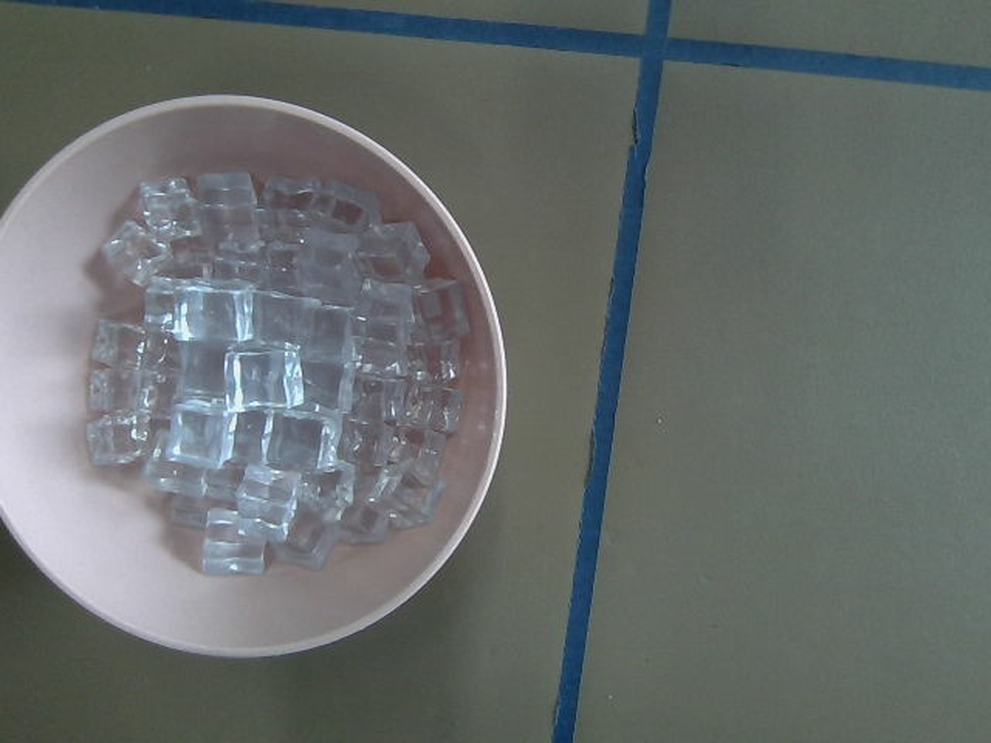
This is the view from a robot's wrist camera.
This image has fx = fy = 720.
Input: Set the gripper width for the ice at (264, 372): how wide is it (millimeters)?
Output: 32 millimeters.
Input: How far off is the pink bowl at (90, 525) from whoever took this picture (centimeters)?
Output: 29.5 centimeters.
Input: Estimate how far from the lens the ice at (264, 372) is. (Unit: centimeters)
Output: 29.7 centimeters.
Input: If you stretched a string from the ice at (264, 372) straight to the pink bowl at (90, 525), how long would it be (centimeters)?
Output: 9.5 centimeters.
